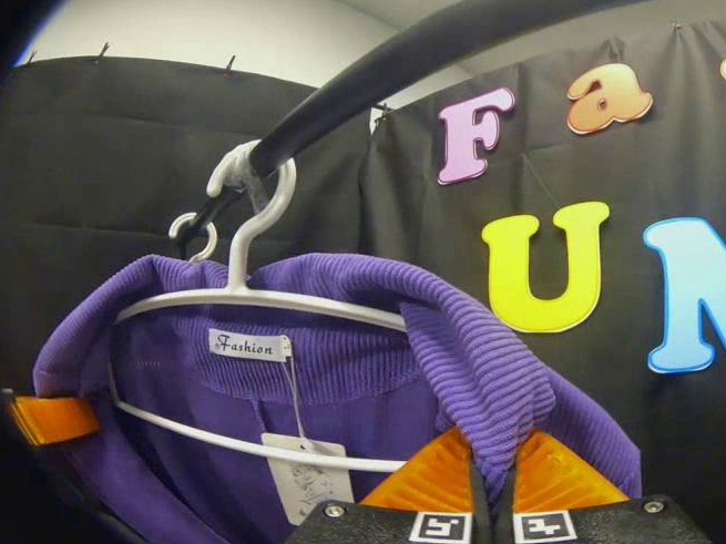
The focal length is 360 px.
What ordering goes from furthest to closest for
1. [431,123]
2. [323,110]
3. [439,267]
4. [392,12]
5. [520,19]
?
[392,12] > [431,123] > [439,267] > [323,110] > [520,19]

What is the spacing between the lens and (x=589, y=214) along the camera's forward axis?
2.021 ft

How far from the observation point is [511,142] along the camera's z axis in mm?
827

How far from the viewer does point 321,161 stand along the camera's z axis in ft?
4.10

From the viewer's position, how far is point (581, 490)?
68 mm

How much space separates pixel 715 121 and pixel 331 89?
77.7 centimetres

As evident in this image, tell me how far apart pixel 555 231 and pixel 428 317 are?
0.67m

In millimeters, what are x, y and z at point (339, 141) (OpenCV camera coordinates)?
(-119, -555, 1291)

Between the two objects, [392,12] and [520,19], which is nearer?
[520,19]

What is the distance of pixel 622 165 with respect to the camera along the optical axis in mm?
561

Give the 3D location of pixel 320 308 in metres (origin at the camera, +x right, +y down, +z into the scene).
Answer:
(-0.022, 0.020, 0.178)

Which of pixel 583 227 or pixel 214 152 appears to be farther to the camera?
pixel 214 152

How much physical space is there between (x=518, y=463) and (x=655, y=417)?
0.62 meters

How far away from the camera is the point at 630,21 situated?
1163 mm

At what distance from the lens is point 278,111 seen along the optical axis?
1.19m

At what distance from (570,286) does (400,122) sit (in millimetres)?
953

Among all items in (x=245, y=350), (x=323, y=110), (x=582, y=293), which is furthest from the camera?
(x=582, y=293)

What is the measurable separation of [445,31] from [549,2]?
0.099 ft

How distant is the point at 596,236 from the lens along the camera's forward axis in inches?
23.43

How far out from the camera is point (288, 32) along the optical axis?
4.611 ft

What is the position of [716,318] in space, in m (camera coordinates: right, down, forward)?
(0.566, 0.103, 0.365)

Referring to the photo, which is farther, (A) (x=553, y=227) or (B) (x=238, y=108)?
(B) (x=238, y=108)

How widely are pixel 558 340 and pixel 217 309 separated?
2.158 feet
